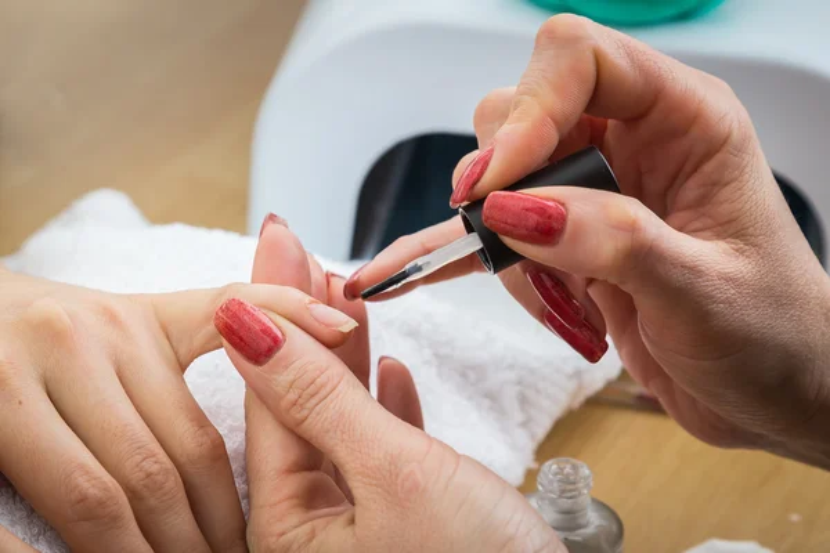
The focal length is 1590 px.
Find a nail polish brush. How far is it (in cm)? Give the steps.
Pixel: (490, 241)
Opposite edges: (363, 296), (606, 161)
Size in the image = sqrt((606 - 363)^2 + (296 - 161)^2) = 278 px
True size: about 6.3 cm
Distance = focal length * true size / size in the image = 1590 * 6.3 / 278 = 36.0 cm
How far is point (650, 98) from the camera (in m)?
0.388
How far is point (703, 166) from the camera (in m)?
0.395
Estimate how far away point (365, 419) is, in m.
0.343
